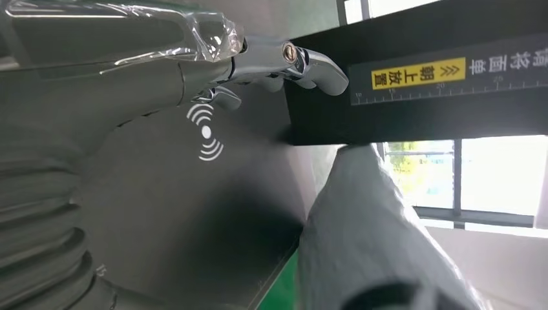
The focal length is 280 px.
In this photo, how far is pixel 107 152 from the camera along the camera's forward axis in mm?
200

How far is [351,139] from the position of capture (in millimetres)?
408

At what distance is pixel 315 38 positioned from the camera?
1.255 ft

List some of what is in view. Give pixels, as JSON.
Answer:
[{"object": "post", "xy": [413, 84]}, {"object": "package", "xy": [375, 239]}]
